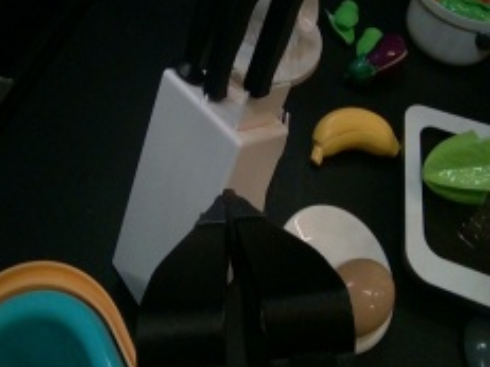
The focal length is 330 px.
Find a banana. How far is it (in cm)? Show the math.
Position in the image: (342, 130)
Edge pixels: (312, 138), (390, 129)
Size in pixels = √((390 − 312)² + (138 − 129)²) = 79 px
Actual size ≈ 7.8 cm
Depth = focal length × actual size ÷ size in pixels = 330 × 7.8 ÷ 79 = 32.6 cm
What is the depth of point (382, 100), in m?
0.391
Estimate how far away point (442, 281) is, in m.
0.252
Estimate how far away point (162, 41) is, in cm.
43.2
